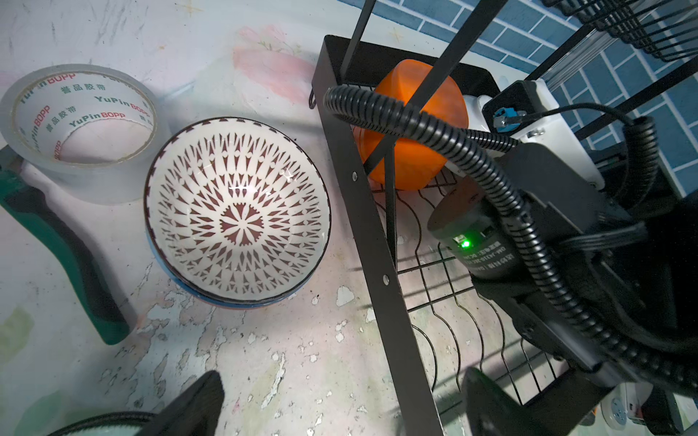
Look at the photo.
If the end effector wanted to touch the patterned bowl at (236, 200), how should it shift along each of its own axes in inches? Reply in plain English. 3.2 inches to the left, 1.0 inches up and 5.1 inches forward from the fingertips.
